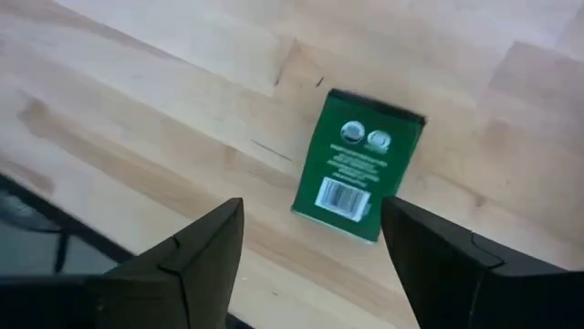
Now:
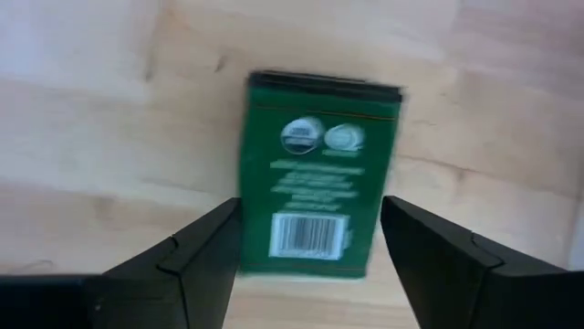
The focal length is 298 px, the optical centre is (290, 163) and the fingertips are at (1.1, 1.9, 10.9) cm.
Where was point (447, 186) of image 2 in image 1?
[466, 207]
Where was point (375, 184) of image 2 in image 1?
[394, 176]
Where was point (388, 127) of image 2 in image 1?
[410, 139]
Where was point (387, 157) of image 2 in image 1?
[407, 160]
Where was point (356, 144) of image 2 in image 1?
[386, 146]
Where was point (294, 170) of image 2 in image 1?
[343, 153]
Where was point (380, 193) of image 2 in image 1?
[396, 184]
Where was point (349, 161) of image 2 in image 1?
[379, 156]
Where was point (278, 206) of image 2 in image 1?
[328, 173]
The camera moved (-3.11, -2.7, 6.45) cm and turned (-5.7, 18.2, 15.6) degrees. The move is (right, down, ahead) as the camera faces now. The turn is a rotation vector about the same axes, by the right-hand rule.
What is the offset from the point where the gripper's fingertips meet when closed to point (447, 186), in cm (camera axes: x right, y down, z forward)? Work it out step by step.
Match in image 1: (466, 207)
Lens distortion: small
With the camera's turn undone = (466, 207) rotated by (5.7, -18.2, -15.6) degrees = (357, 143)
Shift in x = 357 - 447 = -90 px
Pixels from centre = 357 - 290 = 67 px
Depth = (focal length * move right - pixels from centre * move ahead) / shift = (298 * (-3.11) - 67 * 6.45) / (-90) = (-926.78 - 432.15) / (-90) = -1358.93 / (-90) = 15.1 cm
Right of the camera = (x - centre x) * depth / focal length = (447 - 290) * 15.1 / 298 = 8.0 cm
Down from the camera = (y - centre y) * depth / focal length = (186 - 163) * 15.1 / 298 = 1.2 cm
Offset = (right, down, depth) - fingertips = (8.0, 1.2, 15.1) - (1.1, 1.9, 10.9) = (6.9, -0.7, 4.2) cm
Between the fingers? no
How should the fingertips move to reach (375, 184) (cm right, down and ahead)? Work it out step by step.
Match in image 1: (394, 176)
Lens distortion: small
With the camera's turn undone = (394, 176) rotated by (5.7, -18.2, -15.6) degrees = (292, 132)
Shift in x = 292 - 375 = -83 px
Pixels from centre = 292 - 290 = 2 px
Depth = (focal length * move right - pixels from centre * move ahead) / shift = (298 * (-3.11) - 2 * 6.45) / (-83) = (-926.78 - 12.9) / (-83) = -939.68 / (-83) = 11.3 cm
Right of the camera = (x - centre x) * depth / focal length = (375 - 290) * 11.3 / 298 = 3.2 cm
Down from the camera = (y - centre y) * depth / focal length = (184 - 163) * 11.3 / 298 = 0.8 cm
Offset = (right, down, depth) - fingertips = (3.2, 0.8, 11.3) - (1.1, 1.9, 10.9) = (2.1, -1.1, 0.4) cm
Between the fingers? maybe
